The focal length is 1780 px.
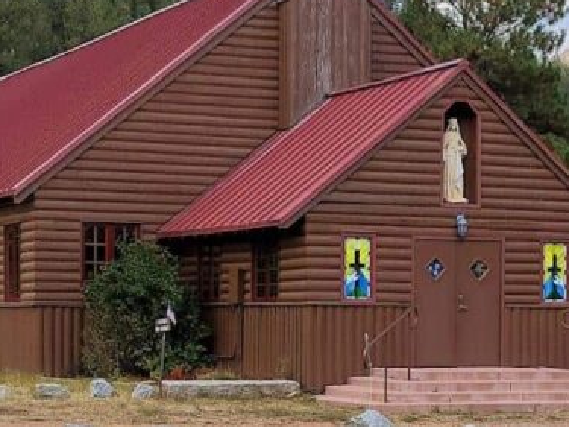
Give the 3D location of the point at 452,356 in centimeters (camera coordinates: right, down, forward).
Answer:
(283, 240, 2996)

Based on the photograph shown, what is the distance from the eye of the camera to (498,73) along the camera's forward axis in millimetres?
54781

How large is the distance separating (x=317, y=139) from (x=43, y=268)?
5.44 m

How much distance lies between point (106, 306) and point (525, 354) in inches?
297

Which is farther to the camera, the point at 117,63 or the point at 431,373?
the point at 117,63

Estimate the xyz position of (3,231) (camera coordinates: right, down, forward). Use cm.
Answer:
(-525, 33, 3426)

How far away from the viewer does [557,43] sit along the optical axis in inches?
2227

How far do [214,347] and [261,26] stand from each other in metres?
6.63

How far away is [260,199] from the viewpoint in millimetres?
31039

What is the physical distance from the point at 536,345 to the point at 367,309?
3.29m

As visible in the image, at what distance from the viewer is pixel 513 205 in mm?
30637

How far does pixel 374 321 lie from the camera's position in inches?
1164

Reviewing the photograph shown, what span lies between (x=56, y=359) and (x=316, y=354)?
234 inches

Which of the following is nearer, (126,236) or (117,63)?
(126,236)

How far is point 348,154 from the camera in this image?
98.0ft

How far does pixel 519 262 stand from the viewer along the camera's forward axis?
3069 cm

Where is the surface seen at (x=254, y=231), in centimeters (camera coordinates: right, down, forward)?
(-51, 31, 3047)

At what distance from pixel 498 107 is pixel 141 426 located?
37.0 feet

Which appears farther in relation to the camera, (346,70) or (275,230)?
(346,70)

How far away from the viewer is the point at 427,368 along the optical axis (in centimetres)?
2963

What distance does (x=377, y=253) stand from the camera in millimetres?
29595
